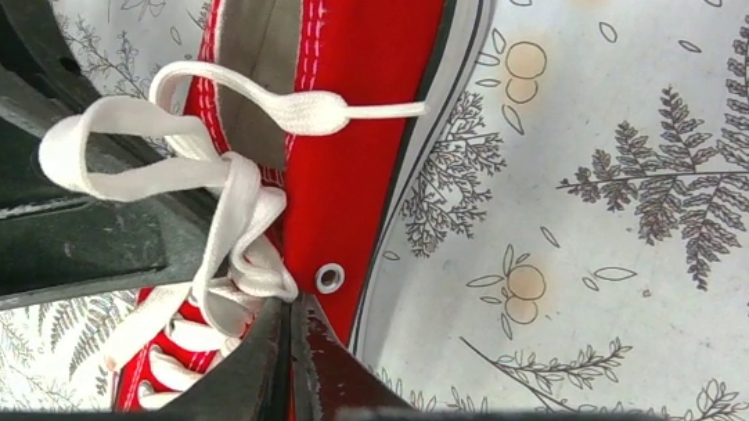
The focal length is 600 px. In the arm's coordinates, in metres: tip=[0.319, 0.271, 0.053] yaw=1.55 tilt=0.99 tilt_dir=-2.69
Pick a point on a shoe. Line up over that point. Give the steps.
Shoe: at (348, 20)
Spot straight below the gripper: (381, 287)
Offset right in the image ~ 0.022 m (measured parallel to the ground, though from here the point appears left of the landing spot)
Offset up in the image ~ 0.065 m
Image right, in the arm's axes = (cos(yaw), sin(yaw)) = (cos(1.55), sin(1.55)) = (0.021, 1.000)
Image up, in the arm's axes = (-sin(yaw), cos(yaw)) = (-1.000, 0.021)
Move = offset right * image right + offset up * image up = 0.022 * (0.021, 1.000) + 0.065 * (-1.000, 0.021) = (-0.065, 0.023) m
Goal = tip + move = (0.319, 0.271) + (-0.065, 0.023) = (0.254, 0.294) m
Distance to move = sqrt((-0.065)**2 + 0.023**2) = 0.069 m
Lined up before moving (within 0.02 m)? 0.069 >= 0.02, so no
